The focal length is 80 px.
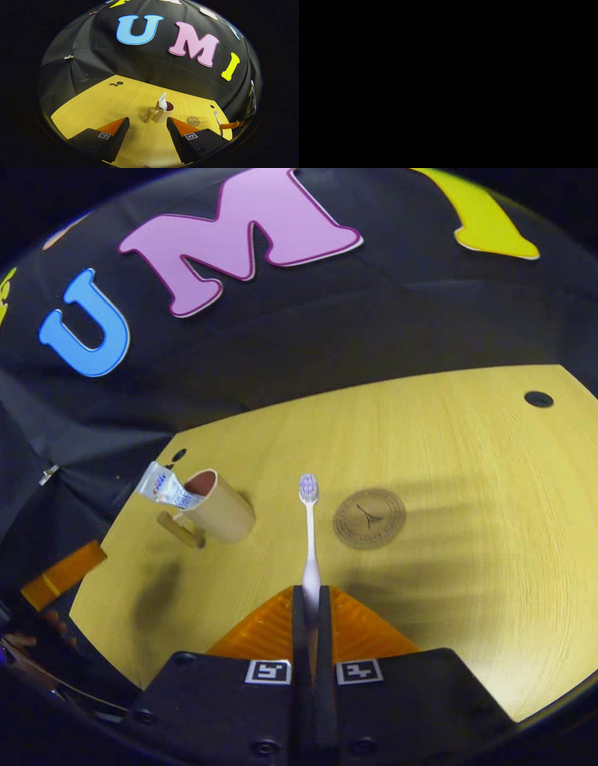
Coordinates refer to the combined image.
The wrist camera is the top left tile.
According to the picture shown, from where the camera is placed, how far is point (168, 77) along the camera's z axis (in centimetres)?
55.8

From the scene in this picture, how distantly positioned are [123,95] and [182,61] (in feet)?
1.50

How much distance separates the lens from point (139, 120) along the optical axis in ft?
0.96

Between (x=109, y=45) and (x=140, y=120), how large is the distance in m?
0.63

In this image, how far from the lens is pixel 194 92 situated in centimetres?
57.2

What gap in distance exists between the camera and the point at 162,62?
489mm

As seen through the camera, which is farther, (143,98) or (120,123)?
(143,98)

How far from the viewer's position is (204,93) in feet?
1.79

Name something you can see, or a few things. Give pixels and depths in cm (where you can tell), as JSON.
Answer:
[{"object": "small square black-and-white marker tag", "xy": [104, 135], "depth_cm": 6.0}, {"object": "matte black angular mounting block", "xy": [92, 141]}]

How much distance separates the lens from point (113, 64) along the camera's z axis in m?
0.58

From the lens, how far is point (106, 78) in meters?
0.65

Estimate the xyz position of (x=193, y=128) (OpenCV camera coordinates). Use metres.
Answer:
(0.069, 0.076, 0.083)

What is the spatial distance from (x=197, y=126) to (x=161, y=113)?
0.26 metres

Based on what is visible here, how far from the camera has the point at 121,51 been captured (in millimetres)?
488

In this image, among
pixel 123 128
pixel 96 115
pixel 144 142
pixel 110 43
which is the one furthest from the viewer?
pixel 110 43

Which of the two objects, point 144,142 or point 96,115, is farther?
point 96,115

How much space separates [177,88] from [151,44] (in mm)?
432

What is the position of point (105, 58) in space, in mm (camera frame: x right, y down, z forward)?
(-386, -279, 532)
